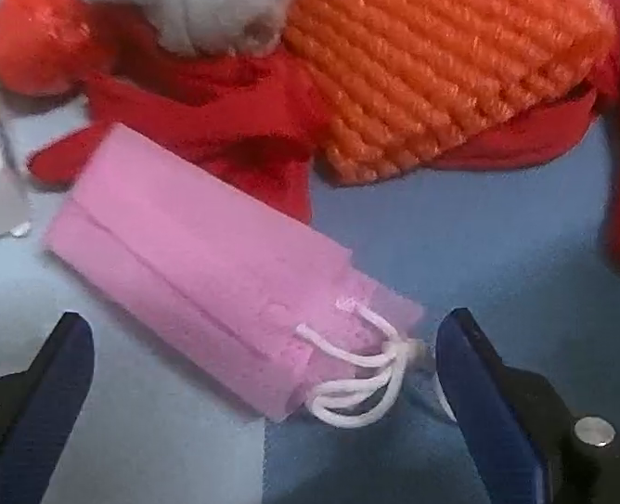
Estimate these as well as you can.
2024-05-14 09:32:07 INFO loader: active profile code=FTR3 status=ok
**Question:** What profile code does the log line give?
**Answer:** FTR3

**Question:** What's the depth of pixel x=34, y=247 in this frame? (in millimetres)
**Answer:** 156

**Question:** Let me know the depth of the pink pack located at x=200, y=269. (in millimetres)
**Answer:** 130

**Question:** Guess how far the spot located at x=450, y=278 is from the lens. (in millimetres)
**Answer:** 159

**Question:** Work out how far the spot located at x=38, y=17 is from the camera's viewpoint. (in millimetres)
**Answer:** 145

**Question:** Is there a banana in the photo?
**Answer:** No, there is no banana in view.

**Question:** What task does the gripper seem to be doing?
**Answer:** It seems to be reaching for a pink packet with white cord tied at one end.

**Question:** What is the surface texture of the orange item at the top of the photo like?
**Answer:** Bumpy, braided-looking ridges

